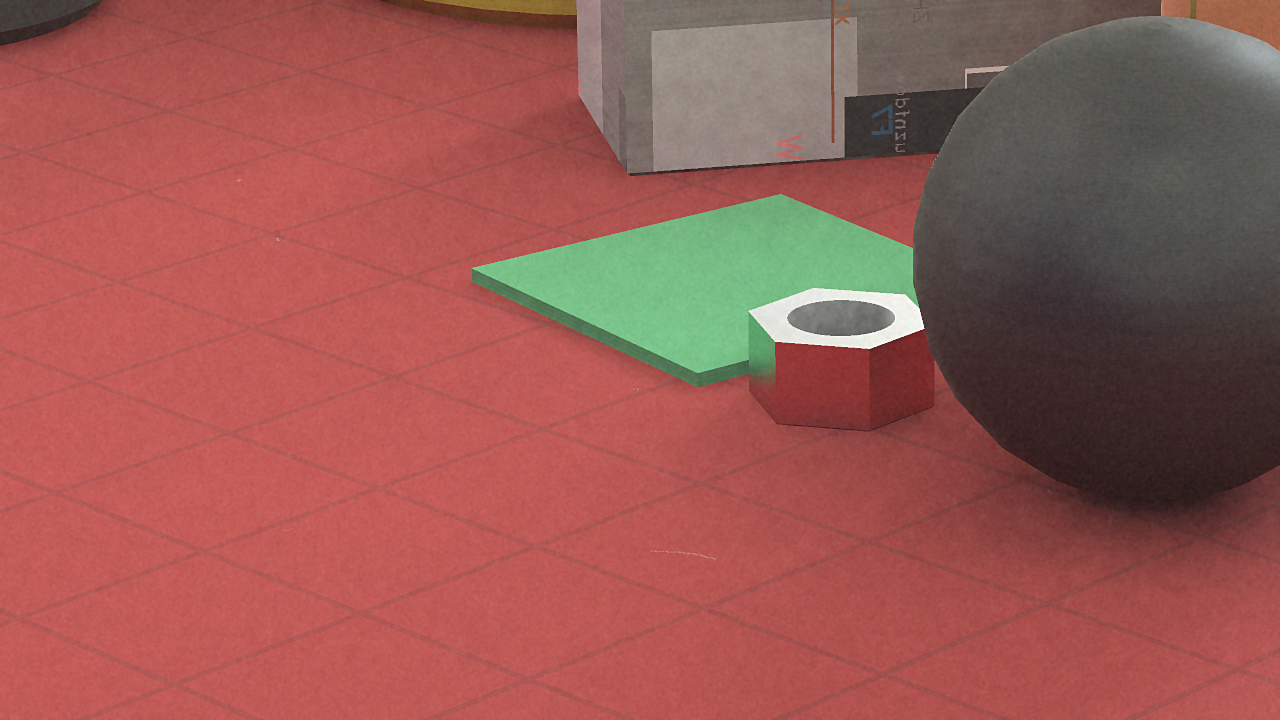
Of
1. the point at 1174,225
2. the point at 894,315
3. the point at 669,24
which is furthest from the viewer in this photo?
the point at 669,24

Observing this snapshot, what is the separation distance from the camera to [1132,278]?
719 millimetres

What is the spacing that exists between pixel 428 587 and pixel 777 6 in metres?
0.203

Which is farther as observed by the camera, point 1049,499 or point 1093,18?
point 1093,18

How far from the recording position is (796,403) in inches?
31.07

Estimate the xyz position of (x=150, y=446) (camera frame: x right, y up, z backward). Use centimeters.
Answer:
(-7.5, -1.3, -78.7)

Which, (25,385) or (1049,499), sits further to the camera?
(25,385)

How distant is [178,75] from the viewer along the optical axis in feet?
3.190

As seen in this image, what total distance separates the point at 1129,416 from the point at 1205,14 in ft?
0.471

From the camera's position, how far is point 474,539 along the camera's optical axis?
29.50 inches

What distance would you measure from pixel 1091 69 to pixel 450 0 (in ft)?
0.942

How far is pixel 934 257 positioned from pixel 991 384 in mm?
20

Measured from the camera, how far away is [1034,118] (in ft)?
2.398

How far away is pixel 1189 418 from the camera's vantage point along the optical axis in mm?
727

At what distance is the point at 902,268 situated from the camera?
2.797 ft

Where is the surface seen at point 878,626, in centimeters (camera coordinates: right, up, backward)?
(3.3, -3.7, -71.6)

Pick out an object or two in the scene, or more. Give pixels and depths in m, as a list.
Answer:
- nut (840, 359): 0.785 m

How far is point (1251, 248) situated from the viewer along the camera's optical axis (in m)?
0.719
